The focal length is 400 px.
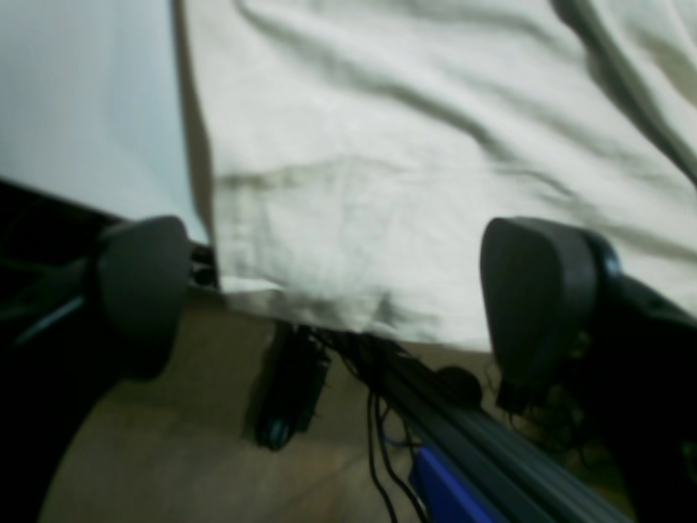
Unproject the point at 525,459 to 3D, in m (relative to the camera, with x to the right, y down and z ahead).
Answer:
(0.163, 0.182, 0.364)

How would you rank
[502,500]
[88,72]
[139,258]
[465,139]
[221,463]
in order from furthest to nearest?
[221,463], [502,500], [465,139], [88,72], [139,258]

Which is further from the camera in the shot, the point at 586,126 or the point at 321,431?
the point at 321,431

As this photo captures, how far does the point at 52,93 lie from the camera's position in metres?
0.146

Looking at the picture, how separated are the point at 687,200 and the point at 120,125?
1.092 feet

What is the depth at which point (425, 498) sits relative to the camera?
0.409 m

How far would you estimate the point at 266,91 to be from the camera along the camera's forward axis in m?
0.171

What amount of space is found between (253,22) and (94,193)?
97 millimetres

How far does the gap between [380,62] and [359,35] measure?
0.049 ft

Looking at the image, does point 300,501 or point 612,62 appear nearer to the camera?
point 612,62

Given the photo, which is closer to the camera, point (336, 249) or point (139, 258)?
point (139, 258)

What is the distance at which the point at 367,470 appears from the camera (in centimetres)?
113.6

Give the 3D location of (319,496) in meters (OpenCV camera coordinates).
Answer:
(-0.081, 0.657, 1.091)

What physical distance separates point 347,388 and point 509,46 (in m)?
0.970

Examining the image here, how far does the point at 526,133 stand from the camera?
0.215 metres

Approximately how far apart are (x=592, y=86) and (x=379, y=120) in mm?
132

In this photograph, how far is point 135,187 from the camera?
0.160m

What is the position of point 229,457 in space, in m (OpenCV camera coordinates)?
(-0.298, 0.490, 0.969)

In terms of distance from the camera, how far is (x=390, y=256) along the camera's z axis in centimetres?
20.3

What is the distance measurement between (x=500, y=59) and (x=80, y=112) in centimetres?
19.4

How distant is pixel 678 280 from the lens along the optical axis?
0.895 feet

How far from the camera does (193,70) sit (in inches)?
6.31

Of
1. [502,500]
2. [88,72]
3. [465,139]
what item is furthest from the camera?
[502,500]
